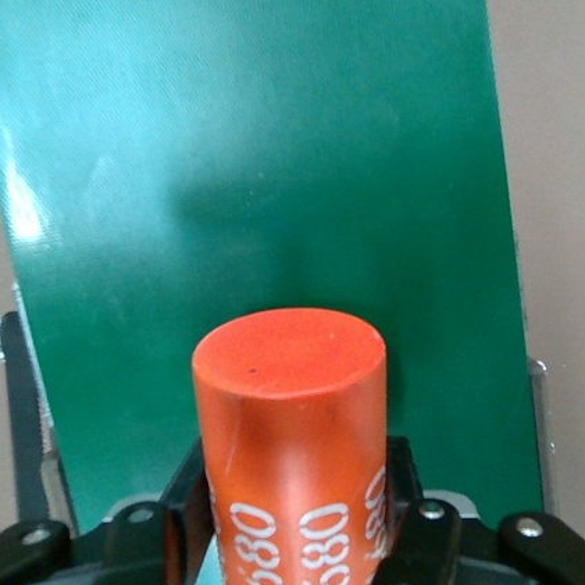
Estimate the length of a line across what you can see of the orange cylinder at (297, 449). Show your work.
True size ≈ 4.3 cm
Edges: (203, 454), (386, 445)
Apparent size = √((386 − 203)² + (454 − 445)²) = 183 px
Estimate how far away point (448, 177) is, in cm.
16.3
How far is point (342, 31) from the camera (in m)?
0.15
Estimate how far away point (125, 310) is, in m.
0.16
